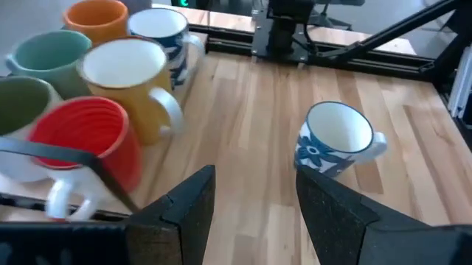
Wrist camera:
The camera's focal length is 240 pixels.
### Tell me the along-axis distance from the gripper's tips to the blue-grey mug at (159, 24).
[A] 0.532 meters [B] 0.273 meters
B

### Does the red mug at (85, 125) lie closer than 0.09 meters to the tips of the claw?
[A] No [B] Yes
A

### how much left or right till im lined up with the blue-grey mug at (159, 24)
[A] right: 0.122 meters [B] left: 0.122 meters
B

### Up or down, and how much, to bring the fingers in line with the blue-grey mug at (159, 24) in the wrist camera picture?
[A] down: 0.087 meters [B] up: 0.087 meters
B

